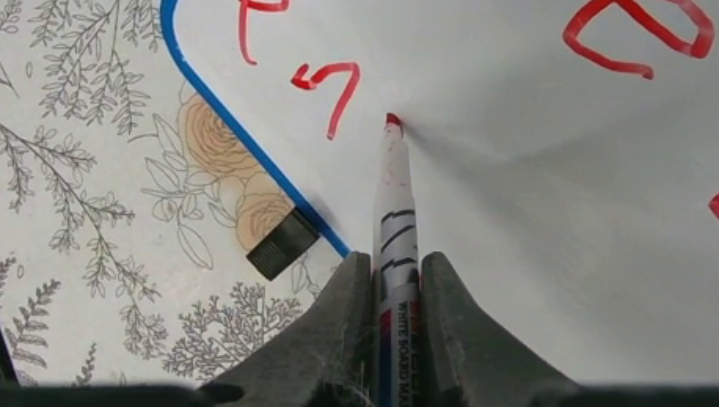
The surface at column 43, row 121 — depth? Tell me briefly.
10.8 in or so.
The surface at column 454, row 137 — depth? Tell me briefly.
7.2 in or so.
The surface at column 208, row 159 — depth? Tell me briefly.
10.6 in or so.
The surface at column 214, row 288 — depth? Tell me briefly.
10.7 in or so.
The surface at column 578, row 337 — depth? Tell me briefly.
7.7 in or so.
